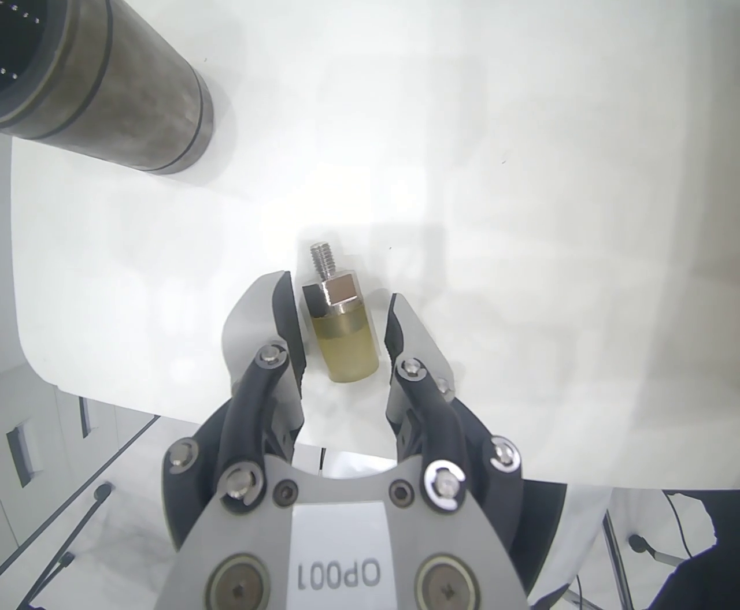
Quick one: depth of the point at (319, 554)?

Approximately 48 millimeters.

Is the point at (589, 360) in excess of 65 millimeters from the lens? (yes/no)

yes

From the camera, how far is the point at (340, 205)?

127 millimeters.

The point at (541, 385): more than 60 millimeters from the lens or not? (yes/no)

yes

